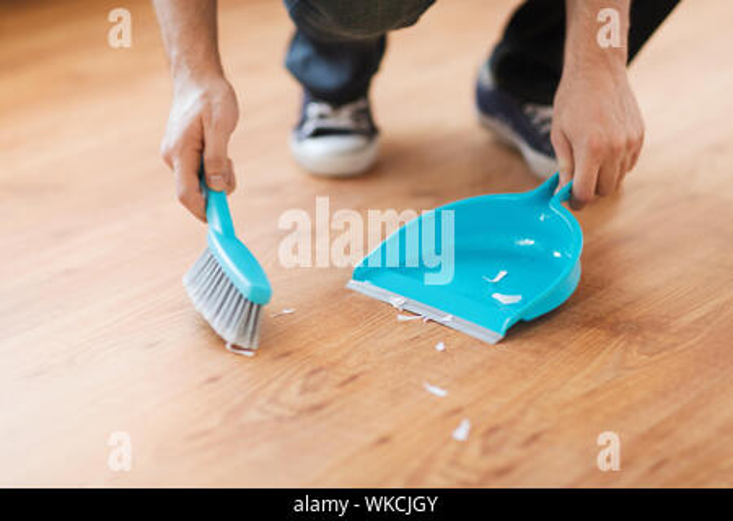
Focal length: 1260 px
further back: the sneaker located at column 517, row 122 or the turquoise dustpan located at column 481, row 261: the sneaker
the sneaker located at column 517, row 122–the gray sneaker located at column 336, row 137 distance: 0.24 metres
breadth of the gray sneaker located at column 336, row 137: 0.11 metres
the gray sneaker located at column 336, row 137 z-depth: 1.57 metres
